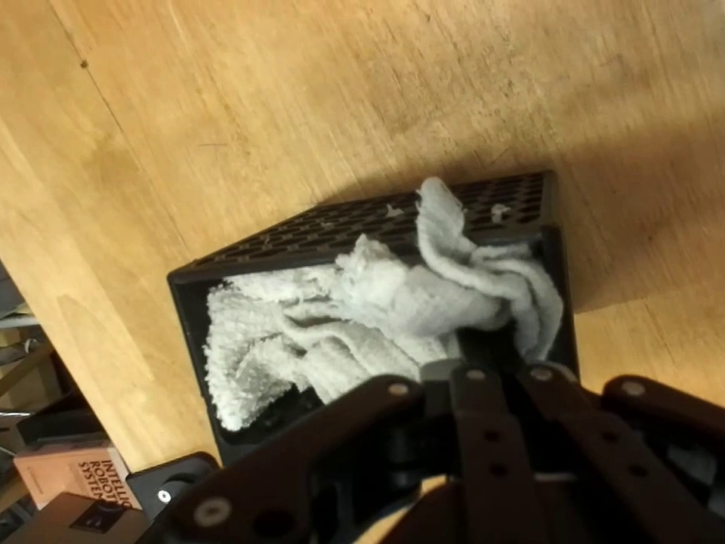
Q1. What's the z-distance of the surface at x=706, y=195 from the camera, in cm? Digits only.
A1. 25.5

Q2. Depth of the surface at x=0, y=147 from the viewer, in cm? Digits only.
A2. 37.8

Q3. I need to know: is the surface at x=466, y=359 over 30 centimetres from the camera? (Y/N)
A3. N.

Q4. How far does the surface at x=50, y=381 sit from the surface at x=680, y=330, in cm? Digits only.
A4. 171.5

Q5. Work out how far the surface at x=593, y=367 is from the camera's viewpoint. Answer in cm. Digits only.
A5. 29.5

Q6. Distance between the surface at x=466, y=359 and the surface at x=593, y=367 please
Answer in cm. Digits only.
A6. 18.8

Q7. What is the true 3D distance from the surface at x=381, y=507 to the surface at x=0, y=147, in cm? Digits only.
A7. 38.2

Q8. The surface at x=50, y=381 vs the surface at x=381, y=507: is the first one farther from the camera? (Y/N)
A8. Y.

